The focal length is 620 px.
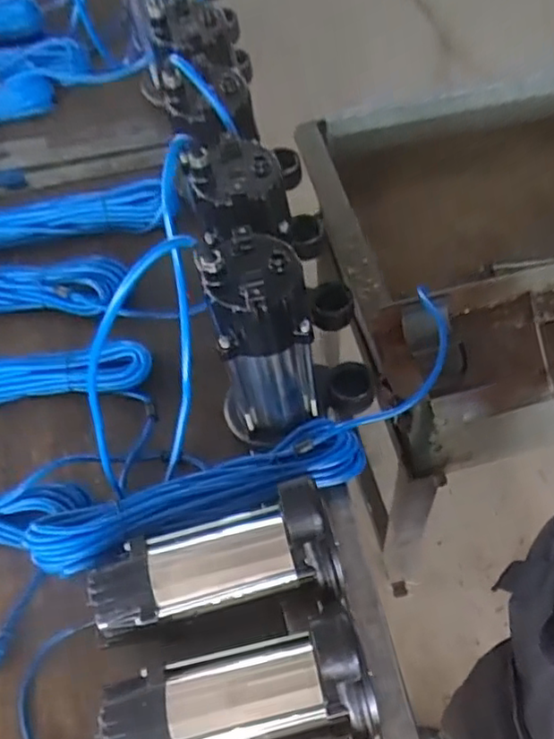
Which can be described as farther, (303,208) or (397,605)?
(397,605)

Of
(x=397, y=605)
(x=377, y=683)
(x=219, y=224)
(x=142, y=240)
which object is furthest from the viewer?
(x=397, y=605)

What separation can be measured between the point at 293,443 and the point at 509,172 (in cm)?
74.0

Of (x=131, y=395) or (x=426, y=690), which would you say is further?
(x=426, y=690)

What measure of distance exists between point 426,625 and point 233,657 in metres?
0.912

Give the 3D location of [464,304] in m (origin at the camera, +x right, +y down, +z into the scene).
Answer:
(0.241, -0.076, 0.805)

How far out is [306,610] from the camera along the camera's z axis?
0.569m

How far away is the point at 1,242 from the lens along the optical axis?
0.940 meters

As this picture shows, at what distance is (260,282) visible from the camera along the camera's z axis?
0.545m

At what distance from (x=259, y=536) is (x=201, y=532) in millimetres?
55

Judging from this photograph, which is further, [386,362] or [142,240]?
[142,240]

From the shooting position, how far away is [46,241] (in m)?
0.946

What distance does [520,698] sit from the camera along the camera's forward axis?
469 mm

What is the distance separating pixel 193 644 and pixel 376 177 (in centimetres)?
82.8

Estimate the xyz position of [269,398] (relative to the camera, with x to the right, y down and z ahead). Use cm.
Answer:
(-0.6, 3.6, 67.8)

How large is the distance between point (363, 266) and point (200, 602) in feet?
1.692

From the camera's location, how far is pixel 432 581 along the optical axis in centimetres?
133.3

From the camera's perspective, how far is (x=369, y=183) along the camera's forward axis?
1110mm

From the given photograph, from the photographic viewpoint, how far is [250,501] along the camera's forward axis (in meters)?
0.642

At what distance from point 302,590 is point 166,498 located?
17.1 cm

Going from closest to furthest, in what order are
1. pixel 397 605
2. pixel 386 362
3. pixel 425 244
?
1. pixel 386 362
2. pixel 425 244
3. pixel 397 605

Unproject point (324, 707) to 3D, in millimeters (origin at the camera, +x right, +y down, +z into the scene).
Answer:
(39, 286, 475)

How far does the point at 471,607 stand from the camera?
1.302 meters
